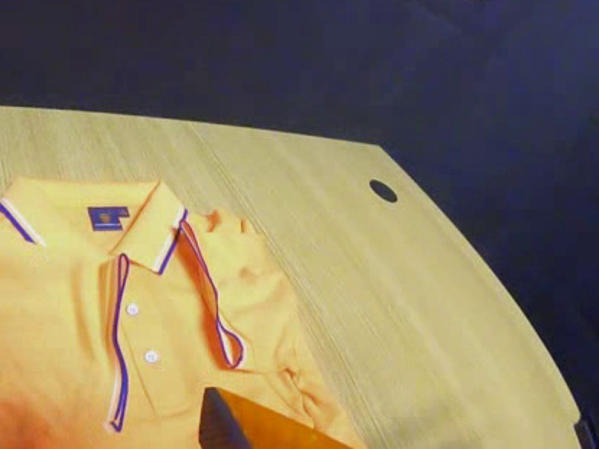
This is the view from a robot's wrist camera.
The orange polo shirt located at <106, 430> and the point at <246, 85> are 50.2 cm apart.
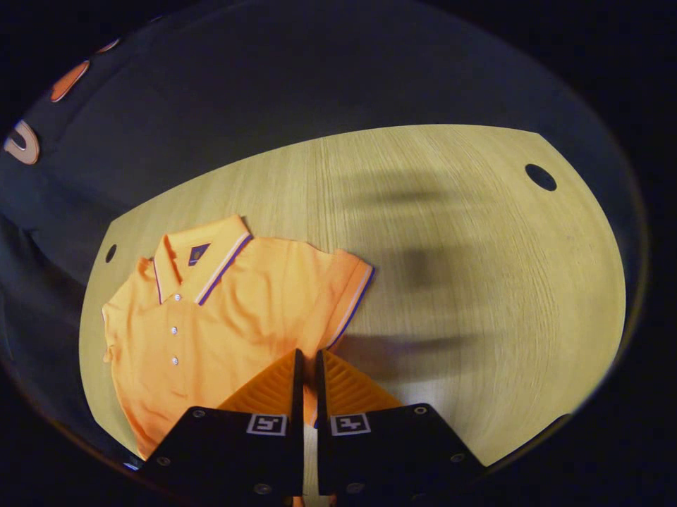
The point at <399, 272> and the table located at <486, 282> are 8.3 cm apart.
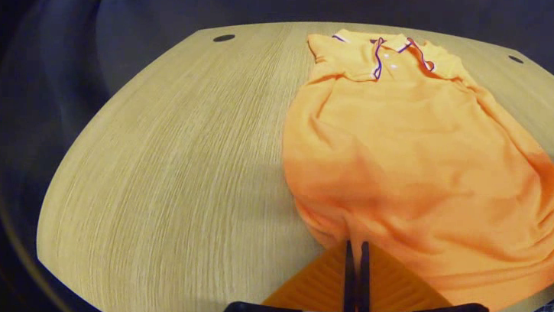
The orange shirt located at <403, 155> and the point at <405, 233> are 9.5 cm apart.
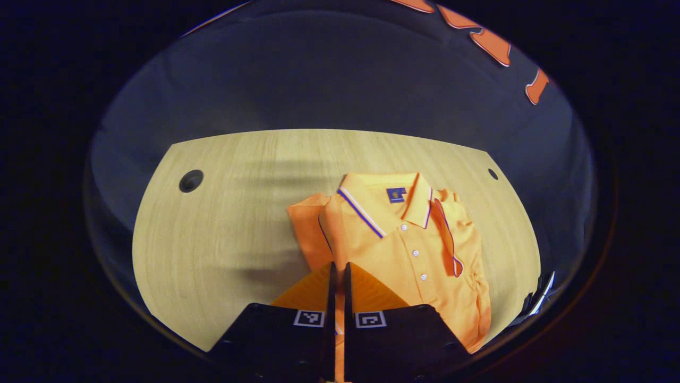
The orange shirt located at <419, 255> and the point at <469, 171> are 34.6 cm apart.
